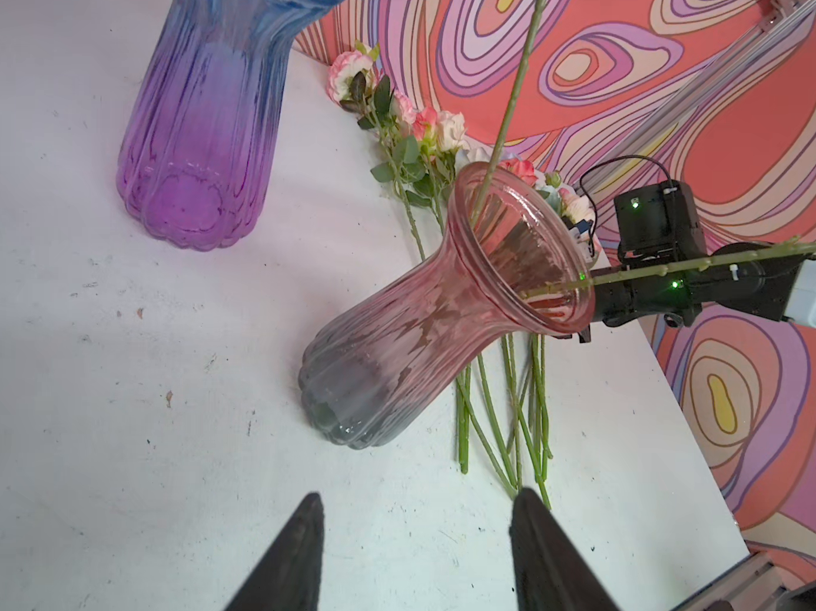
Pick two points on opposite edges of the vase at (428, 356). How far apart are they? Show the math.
True size ≈ 21.4 cm
Opposite edges: (349, 446), (555, 212)
Size in pixels = √((555 - 349)² + (446 - 212)²) = 312 px
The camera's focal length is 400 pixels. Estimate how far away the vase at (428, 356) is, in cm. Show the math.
Distance = focal length · true size / size in pixels = 400 · 21.4 / 312 = 27.4 cm
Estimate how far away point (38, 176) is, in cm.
29.1
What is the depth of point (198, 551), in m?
0.241
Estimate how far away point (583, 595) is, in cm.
6.4
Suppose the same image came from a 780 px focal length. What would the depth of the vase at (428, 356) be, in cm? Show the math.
Distance = focal length · true size / size in pixels = 780 · 21.4 / 312 = 53.5 cm
